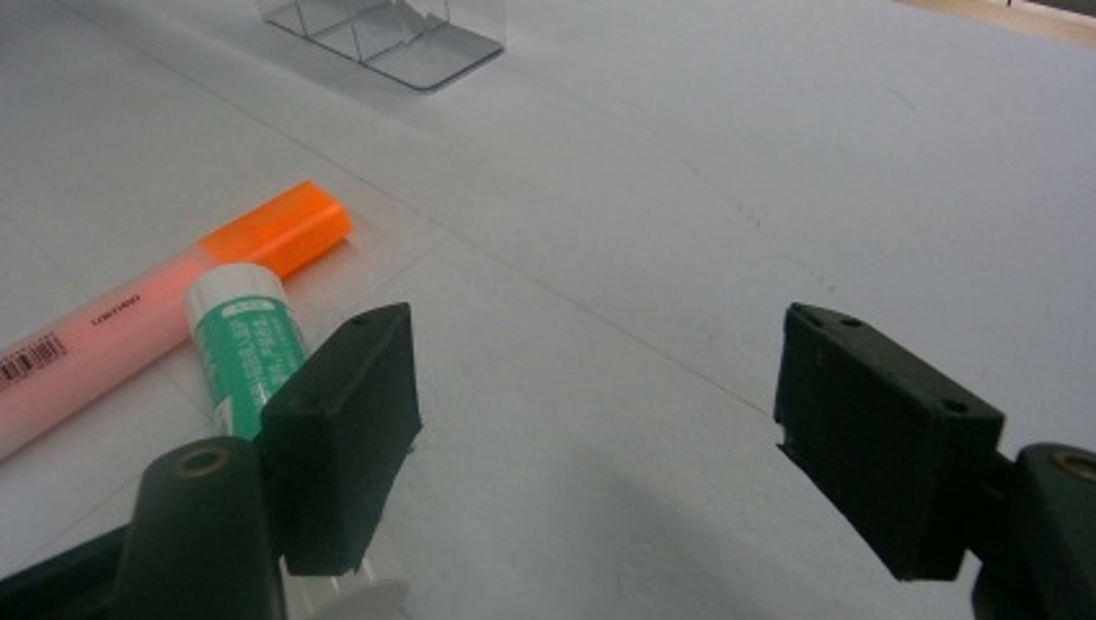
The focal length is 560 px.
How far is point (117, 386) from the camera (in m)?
0.154
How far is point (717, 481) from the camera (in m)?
0.140
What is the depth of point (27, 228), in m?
0.194
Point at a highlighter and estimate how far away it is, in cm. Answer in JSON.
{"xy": [102, 342], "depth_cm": 14.5}
